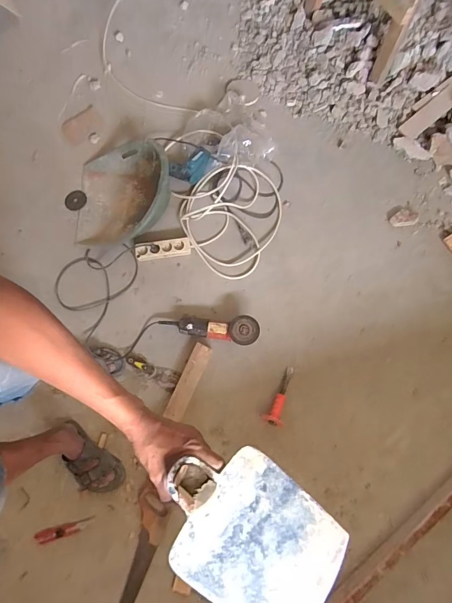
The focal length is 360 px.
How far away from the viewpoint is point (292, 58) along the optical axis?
1590mm

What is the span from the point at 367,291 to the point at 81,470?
111.8 centimetres

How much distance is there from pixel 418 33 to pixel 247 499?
1.891 metres

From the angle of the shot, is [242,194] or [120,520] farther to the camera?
[242,194]

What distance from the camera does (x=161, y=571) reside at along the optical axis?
41.15 inches

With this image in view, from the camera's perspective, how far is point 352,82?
5.021 feet

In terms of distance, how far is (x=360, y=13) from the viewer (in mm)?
1573

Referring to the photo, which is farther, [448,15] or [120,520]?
[448,15]

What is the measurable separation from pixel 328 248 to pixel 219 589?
3.756ft

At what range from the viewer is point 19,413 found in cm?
112.8

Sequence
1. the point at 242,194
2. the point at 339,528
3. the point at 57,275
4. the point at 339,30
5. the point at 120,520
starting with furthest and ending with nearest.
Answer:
the point at 339,30, the point at 242,194, the point at 57,275, the point at 120,520, the point at 339,528

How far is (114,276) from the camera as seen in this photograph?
1.319 meters

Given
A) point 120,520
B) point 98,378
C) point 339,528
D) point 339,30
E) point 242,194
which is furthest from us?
point 339,30

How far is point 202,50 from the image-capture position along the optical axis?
1657 mm

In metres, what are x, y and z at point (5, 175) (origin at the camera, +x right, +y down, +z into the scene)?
(-0.923, -0.526, 1.494)

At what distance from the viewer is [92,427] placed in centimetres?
116.2

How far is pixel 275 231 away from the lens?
1375 millimetres

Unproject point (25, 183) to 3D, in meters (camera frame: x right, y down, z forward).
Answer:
(-0.837, -0.490, 1.489)

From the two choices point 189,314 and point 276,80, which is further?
point 276,80

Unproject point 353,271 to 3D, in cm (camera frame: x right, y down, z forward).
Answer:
(47.3, -11.0, 132.5)

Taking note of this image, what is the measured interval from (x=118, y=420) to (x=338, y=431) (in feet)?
2.977

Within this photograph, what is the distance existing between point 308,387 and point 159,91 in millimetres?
1384

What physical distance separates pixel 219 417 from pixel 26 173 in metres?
1.274
